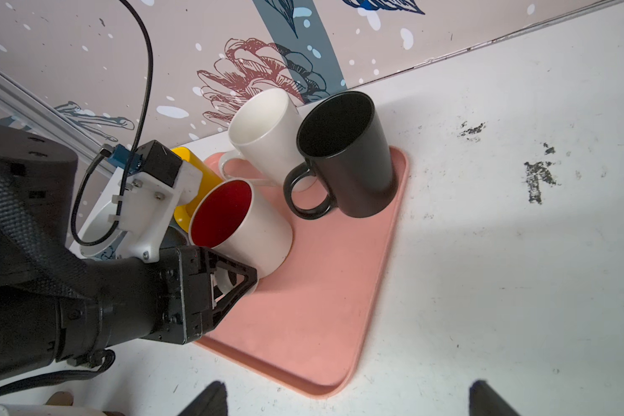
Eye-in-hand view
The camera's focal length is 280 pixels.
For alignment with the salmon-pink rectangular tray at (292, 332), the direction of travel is left.
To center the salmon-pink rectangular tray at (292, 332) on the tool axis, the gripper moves 55 mm to the left and 129 mm down.
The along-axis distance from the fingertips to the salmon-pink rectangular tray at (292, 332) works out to 156 mm.
